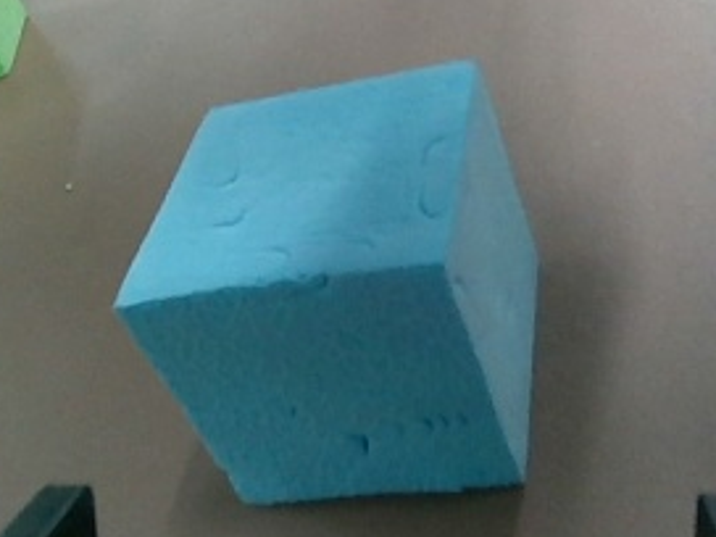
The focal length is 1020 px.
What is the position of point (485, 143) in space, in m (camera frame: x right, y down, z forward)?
(0.025, -0.025, 0.200)

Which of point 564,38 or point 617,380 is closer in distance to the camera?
point 617,380

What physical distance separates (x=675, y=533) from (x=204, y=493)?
0.324 feet

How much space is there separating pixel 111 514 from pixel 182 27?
23.1 cm

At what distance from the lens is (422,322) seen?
17.1 cm

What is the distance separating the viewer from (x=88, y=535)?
0.159 m

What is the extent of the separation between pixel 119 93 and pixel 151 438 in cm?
17.7

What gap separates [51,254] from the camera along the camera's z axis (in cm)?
31.5

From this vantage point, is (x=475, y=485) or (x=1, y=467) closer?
(x=475, y=485)

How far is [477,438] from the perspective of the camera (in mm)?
190

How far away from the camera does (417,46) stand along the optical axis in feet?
1.103

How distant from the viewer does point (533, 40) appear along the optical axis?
1.033 feet

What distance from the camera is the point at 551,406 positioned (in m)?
0.209

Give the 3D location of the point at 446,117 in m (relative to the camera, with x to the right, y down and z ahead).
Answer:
(0.017, -0.029, 0.191)

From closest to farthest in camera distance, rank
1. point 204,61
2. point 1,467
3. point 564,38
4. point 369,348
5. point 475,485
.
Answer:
point 369,348, point 475,485, point 1,467, point 564,38, point 204,61

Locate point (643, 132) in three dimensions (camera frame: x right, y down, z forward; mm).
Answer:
(76, -36, 263)

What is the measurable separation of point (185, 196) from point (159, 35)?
23.0 centimetres

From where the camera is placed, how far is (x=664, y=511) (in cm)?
18.4

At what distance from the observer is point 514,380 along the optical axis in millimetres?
199

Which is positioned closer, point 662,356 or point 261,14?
point 662,356

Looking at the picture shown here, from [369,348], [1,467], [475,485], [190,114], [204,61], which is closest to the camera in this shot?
[369,348]

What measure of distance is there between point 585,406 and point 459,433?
0.105 ft

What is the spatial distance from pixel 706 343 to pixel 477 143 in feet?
0.211
